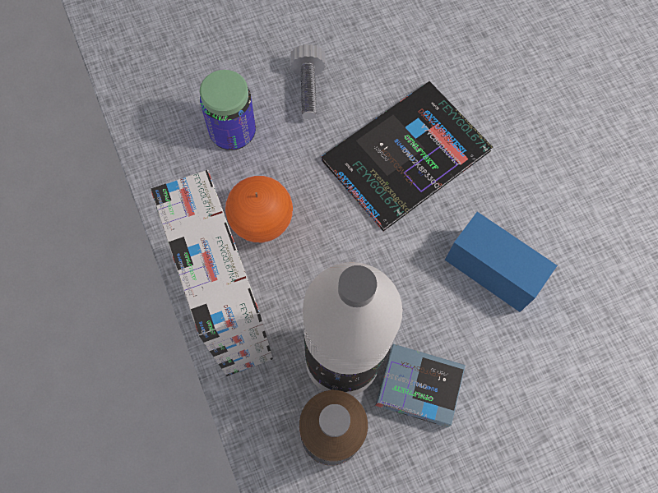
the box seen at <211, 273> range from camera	65 cm
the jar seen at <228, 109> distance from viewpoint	84 cm
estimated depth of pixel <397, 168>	92 cm
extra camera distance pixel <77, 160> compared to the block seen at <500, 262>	99 cm
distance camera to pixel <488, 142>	93 cm
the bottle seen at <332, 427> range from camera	68 cm
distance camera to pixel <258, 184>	84 cm
